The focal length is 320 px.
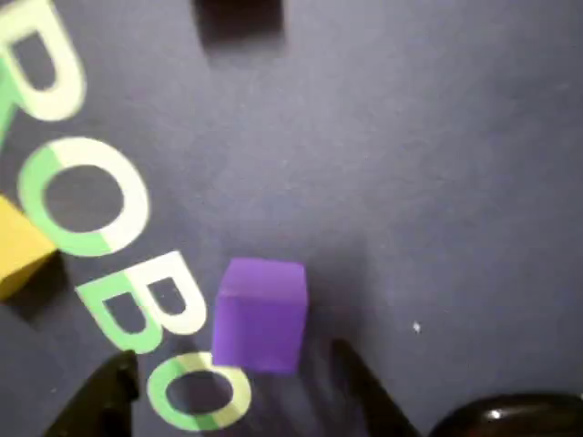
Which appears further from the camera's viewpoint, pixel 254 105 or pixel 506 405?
pixel 506 405

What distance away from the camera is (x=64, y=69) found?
8.5 centimetres

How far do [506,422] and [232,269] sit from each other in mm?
118

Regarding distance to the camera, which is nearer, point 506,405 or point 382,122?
point 382,122

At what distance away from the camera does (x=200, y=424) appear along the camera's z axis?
0.415 feet

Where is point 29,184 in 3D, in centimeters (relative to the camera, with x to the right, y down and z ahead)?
(-7.7, -1.1, 9.4)

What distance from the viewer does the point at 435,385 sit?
12.1 centimetres

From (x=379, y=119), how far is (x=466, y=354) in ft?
0.298

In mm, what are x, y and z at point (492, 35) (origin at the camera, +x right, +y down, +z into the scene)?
(54, -50, 84)

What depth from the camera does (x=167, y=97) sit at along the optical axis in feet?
0.288

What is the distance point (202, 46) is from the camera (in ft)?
0.275

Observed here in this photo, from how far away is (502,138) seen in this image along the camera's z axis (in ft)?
0.304

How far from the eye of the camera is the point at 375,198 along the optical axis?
0.097m

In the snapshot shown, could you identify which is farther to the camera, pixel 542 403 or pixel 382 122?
pixel 542 403

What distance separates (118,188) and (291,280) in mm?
59

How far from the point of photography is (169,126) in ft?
0.296

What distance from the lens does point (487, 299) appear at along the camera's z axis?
0.357 ft

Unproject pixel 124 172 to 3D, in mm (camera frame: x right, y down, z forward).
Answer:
(-49, -15, 93)

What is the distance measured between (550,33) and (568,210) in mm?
54

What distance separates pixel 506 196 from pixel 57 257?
0.142m

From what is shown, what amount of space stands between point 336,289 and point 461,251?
42mm
